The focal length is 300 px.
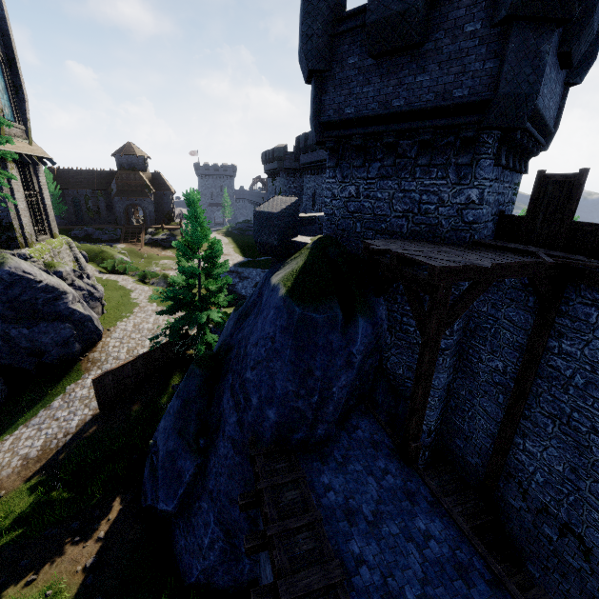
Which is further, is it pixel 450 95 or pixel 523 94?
pixel 450 95

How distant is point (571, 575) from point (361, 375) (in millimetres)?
6741

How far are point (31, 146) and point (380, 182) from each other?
2492 cm

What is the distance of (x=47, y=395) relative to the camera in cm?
1689

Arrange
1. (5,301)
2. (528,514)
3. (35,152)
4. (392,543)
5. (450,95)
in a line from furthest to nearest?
1. (35,152)
2. (5,301)
3. (528,514)
4. (450,95)
5. (392,543)

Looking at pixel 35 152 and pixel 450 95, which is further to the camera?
pixel 35 152

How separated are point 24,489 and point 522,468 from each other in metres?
18.4

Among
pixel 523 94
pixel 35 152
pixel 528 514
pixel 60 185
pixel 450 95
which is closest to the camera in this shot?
pixel 523 94

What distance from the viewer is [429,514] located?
648 cm

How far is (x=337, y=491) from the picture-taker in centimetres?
690

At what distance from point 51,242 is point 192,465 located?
69.3 ft

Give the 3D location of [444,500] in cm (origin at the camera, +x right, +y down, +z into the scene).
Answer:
(317, 440, 670)

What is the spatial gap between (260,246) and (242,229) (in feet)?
222

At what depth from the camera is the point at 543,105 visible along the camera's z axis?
770 centimetres

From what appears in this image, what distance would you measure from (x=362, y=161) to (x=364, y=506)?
29.6 feet

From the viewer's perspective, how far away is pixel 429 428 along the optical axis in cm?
1007

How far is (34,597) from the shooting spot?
9509 millimetres

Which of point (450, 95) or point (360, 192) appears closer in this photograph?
point (450, 95)

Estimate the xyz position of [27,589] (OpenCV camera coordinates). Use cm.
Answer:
(-869, 923, 974)

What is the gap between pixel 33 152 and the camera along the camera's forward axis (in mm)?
20451

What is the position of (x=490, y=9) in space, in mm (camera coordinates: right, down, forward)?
(3908, -5914, 6208)

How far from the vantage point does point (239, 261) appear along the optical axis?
49297mm

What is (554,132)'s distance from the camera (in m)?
9.89
